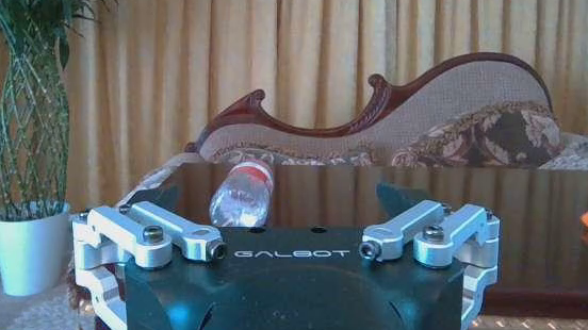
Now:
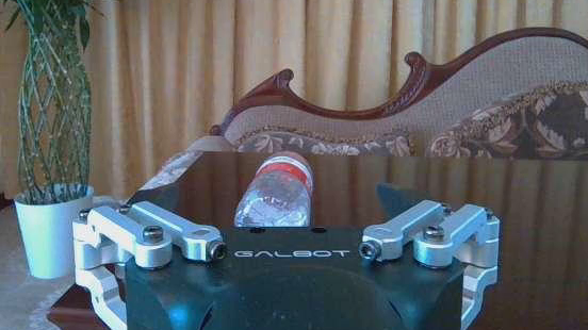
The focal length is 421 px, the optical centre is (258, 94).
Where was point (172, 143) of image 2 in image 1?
[147, 160]
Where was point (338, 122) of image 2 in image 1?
[307, 140]
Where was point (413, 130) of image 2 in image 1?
[376, 146]
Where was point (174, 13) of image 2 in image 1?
[151, 35]
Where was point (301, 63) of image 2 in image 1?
[273, 83]
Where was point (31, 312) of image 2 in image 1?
[6, 329]
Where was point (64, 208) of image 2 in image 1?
[40, 224]
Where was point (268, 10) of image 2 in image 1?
[242, 33]
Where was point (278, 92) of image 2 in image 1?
[251, 111]
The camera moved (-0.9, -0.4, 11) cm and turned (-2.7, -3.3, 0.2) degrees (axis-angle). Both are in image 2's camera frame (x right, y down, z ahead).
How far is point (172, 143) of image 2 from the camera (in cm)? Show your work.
Same point in image 1: (147, 160)
Lens distortion: small
Without the rotation = (147, 160) rotated by (2.7, 3.3, -0.2) degrees = (173, 139)
Disparity in y = 139 − 143 = -4 px, too small to triangulate
Depth by eye ≈ 250.7 cm
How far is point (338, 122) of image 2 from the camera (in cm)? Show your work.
Same point in image 1: (307, 140)
Lens distortion: small
Without the rotation = (307, 140) rotated by (2.7, 3.3, -0.2) degrees = (332, 120)
Disparity in x = 332 − 338 = -6 px, too small to triangulate
Depth by eye ≈ 180.4 cm
